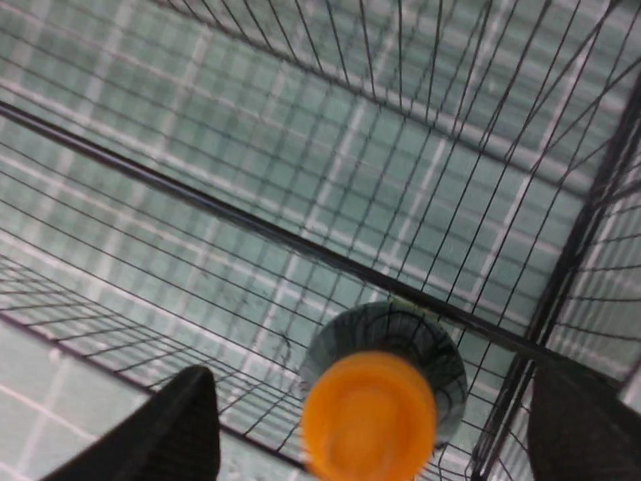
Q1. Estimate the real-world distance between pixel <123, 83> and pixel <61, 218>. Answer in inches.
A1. approximately 3.4 inches

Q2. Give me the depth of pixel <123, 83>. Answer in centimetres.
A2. approximately 35.2 centimetres

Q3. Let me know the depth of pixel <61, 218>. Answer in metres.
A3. approximately 0.362 metres

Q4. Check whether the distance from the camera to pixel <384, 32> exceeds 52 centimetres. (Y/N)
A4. N

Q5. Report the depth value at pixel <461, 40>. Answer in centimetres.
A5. approximately 31.9 centimetres

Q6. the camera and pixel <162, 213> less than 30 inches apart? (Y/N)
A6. Y

